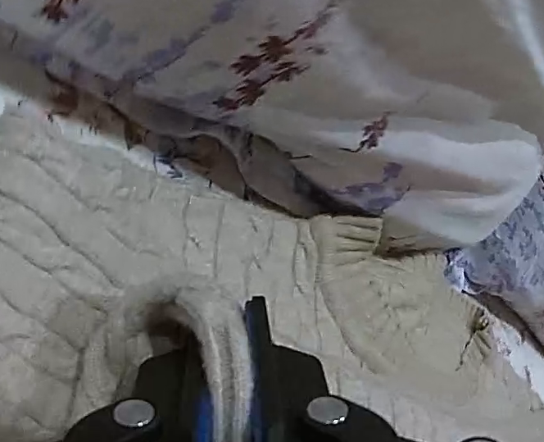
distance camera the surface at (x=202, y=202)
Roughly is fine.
Roughly 183 mm from the viewpoint.

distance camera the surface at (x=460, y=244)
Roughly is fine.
Roughly 271 mm from the viewpoint.

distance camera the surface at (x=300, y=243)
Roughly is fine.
Roughly 217 mm from the viewpoint.

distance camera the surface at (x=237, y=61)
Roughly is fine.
Roughly 150 mm from the viewpoint.

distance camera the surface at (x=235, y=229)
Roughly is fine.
Roughly 191 mm from the viewpoint.

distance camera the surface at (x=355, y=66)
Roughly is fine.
Roughly 158 mm from the viewpoint.

